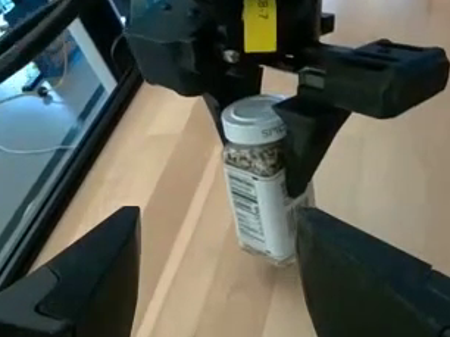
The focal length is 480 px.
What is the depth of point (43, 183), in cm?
228.1
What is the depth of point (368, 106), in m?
0.20
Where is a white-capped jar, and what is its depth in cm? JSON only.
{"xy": [263, 194], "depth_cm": 29.3}
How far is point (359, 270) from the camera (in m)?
0.07
